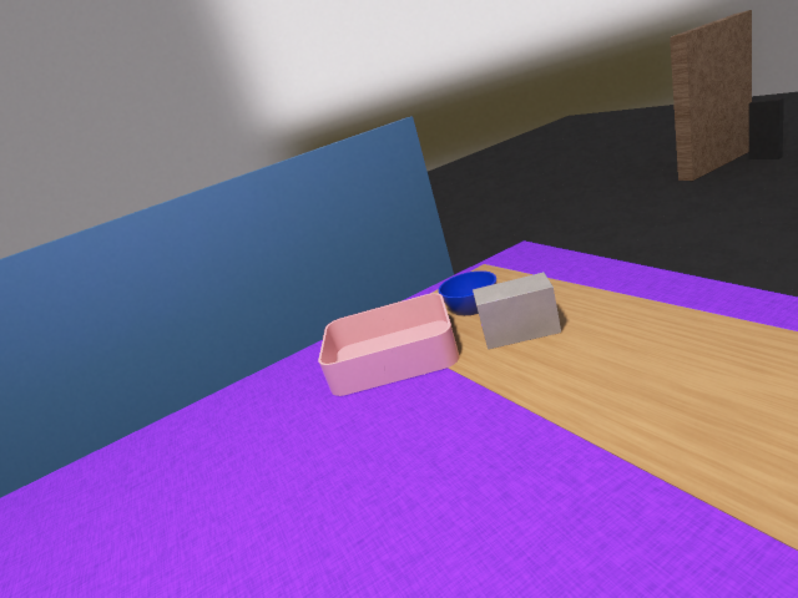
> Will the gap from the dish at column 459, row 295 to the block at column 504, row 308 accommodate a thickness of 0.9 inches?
Yes.
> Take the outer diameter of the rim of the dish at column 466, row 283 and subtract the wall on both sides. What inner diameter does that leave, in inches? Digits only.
2.9
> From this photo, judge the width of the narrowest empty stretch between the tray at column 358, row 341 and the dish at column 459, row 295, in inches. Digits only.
0.4
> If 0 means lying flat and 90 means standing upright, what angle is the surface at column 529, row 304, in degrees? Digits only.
90
